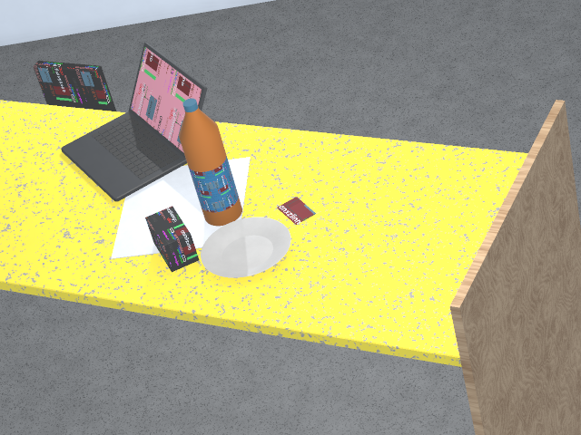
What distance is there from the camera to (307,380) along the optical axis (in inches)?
166.28

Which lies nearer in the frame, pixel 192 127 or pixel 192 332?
pixel 192 127

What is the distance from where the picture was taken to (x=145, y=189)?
366.6 centimetres

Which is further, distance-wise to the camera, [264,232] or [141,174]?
[141,174]

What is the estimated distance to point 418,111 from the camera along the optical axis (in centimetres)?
508.7

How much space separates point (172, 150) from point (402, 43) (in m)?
1.86

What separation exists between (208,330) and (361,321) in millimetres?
1368

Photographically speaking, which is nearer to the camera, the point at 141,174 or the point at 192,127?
the point at 192,127

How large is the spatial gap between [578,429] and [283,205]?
0.92 meters

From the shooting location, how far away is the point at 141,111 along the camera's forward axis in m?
3.88

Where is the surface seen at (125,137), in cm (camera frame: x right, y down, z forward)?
(-40.5, -19.8, 383.6)

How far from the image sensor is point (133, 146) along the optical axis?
12.461 ft

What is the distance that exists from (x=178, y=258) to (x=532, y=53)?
2189 millimetres

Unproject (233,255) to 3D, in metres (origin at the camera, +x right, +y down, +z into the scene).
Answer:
(-0.124, 0.082, 3.401)

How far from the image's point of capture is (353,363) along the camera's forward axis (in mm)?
4235

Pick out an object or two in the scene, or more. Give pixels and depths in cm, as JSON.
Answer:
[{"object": "laptop", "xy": [140, 131], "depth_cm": 384.3}, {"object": "card", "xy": [296, 210], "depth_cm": 348.4}]

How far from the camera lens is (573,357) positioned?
3635 millimetres

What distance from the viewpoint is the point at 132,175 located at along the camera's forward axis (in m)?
3.71
